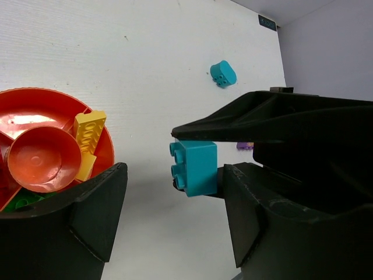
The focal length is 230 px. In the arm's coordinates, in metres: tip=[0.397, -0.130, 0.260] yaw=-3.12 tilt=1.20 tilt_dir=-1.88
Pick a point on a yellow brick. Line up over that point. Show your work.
Yellow brick: at (89, 129)
Spot straight below the gripper: (173, 168)
Error right in the picture ≈ -0.012 m
Error up in the picture ≈ 0.051 m
Picture right, in the arm's axes = (cos(yaw), sin(yaw)) = (cos(-3.12), sin(-3.12)) = (-1.000, -0.022)
Picture up, in the arm's axes = (-sin(yaw), cos(yaw)) = (0.022, -1.000)
Move = error right × picture right + error up × picture up = -0.012 × (-1.000, -0.022) + 0.051 × (0.022, -1.000) = (0.013, -0.051) m
New position = tip + move = (0.397, -0.130) + (0.013, -0.051) = (0.410, -0.181) m
Distance to move = √(0.013² + (-0.051)²) = 0.053 m
Lined up before the move (within 0.02 m)? 0.053 ≥ 0.02, so no
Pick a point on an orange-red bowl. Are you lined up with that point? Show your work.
Orange-red bowl: at (35, 93)
Spot straight below the gripper: (173, 168)
Error right in the picture ≈ -0.067 m
Error up in the picture ≈ 0.083 m
Picture right, in the arm's axes = (cos(yaw), sin(yaw)) = (cos(-3.12), sin(-3.12)) = (-1.000, -0.022)
Picture up, in the arm's axes = (-sin(yaw), cos(yaw)) = (0.022, -1.000)
Move = error right × picture right + error up × picture up = -0.067 × (-1.000, -0.022) + 0.083 × (0.022, -1.000) = (0.069, -0.082) m
New position = tip + move = (0.397, -0.130) + (0.069, -0.082) = (0.466, -0.212) m
Distance to move = √(0.069² + (-0.082)²) = 0.107 m
Lined up (within 0.02 m)? 0.107 ≥ 0.02, so no
